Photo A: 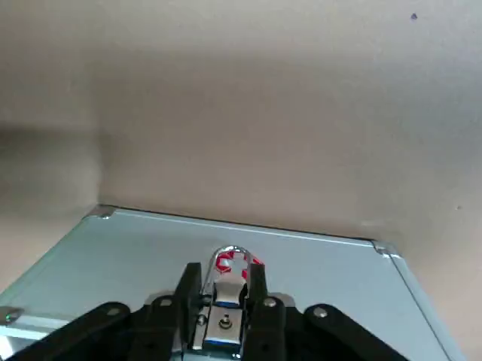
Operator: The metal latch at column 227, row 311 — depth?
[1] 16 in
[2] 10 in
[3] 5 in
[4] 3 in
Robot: [3]
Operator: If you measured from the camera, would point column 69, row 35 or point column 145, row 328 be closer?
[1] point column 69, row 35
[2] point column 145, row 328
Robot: [2]
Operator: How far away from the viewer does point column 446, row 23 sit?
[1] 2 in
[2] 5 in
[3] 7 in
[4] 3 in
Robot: [3]
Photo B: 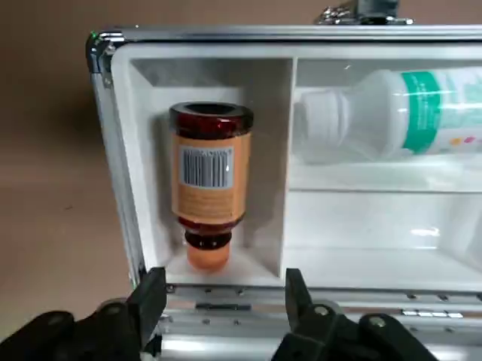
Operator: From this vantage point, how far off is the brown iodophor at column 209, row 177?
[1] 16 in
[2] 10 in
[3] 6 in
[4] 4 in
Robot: [3]
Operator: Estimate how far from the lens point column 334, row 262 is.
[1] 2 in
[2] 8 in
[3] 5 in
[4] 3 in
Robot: [2]
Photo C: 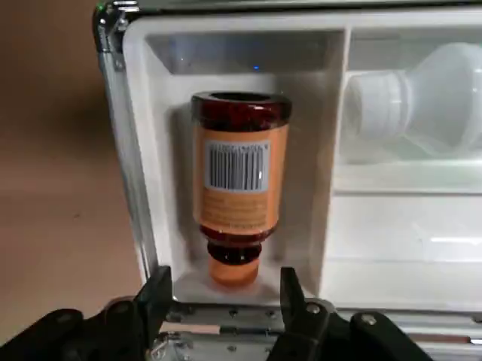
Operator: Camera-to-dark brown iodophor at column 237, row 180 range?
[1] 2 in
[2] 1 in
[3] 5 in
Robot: [3]
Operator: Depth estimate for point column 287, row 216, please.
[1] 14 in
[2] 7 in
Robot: [2]
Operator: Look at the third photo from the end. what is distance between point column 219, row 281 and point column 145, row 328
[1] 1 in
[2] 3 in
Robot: [2]
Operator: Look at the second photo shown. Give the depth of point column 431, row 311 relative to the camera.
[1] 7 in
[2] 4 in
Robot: [1]
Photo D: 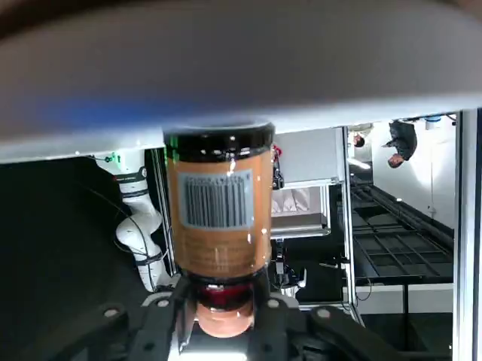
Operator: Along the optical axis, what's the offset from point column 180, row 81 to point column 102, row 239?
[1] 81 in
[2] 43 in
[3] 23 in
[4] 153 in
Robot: [2]
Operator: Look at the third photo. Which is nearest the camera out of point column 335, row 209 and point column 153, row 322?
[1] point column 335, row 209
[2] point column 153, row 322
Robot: [2]
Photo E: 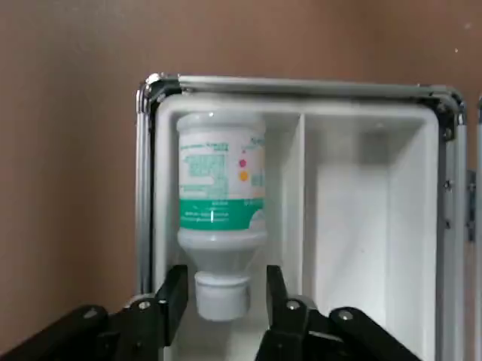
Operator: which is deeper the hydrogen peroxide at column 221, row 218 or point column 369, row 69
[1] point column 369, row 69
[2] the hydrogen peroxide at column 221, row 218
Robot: [1]
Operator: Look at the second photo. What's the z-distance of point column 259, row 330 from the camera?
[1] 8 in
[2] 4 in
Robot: [1]
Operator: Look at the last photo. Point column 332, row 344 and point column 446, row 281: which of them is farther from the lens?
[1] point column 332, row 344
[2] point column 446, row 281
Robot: [2]
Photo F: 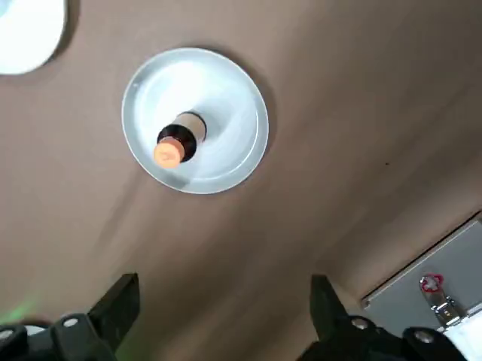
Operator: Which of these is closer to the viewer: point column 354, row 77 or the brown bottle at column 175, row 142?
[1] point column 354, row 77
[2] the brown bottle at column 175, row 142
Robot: [2]
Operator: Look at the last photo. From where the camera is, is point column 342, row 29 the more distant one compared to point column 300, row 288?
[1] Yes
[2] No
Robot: [2]
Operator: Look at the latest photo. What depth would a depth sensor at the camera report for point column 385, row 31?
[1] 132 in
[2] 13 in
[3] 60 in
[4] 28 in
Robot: [2]
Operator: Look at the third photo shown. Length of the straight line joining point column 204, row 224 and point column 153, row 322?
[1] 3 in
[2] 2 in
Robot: [2]
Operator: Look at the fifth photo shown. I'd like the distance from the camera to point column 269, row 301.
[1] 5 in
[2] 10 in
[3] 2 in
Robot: [1]
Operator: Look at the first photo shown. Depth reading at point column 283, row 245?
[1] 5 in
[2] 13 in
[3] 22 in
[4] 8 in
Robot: [4]
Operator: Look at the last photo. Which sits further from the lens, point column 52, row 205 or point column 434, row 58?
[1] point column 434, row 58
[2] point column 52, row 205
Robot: [2]
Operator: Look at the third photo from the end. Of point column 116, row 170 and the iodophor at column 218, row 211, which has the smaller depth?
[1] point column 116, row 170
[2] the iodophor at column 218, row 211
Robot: [2]
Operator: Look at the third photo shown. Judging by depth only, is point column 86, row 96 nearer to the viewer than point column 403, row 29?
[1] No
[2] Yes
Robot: [1]
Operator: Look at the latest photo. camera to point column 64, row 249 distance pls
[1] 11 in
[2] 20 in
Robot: [2]
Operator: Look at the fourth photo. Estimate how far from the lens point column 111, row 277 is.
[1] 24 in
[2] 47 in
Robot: [2]
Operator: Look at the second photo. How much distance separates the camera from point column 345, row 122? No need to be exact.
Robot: 6 in
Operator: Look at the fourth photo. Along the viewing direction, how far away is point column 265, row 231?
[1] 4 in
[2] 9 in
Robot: [1]
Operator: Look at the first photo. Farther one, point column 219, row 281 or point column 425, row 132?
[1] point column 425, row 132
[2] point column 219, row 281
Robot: [1]
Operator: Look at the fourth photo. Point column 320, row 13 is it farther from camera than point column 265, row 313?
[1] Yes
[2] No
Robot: [2]
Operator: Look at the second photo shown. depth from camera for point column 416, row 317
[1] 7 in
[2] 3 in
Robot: [1]
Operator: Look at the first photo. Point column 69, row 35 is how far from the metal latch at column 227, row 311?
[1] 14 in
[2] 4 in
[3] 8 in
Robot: [3]
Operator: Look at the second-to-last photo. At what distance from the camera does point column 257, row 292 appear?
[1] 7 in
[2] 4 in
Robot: [1]
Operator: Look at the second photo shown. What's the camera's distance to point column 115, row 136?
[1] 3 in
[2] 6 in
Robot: [2]
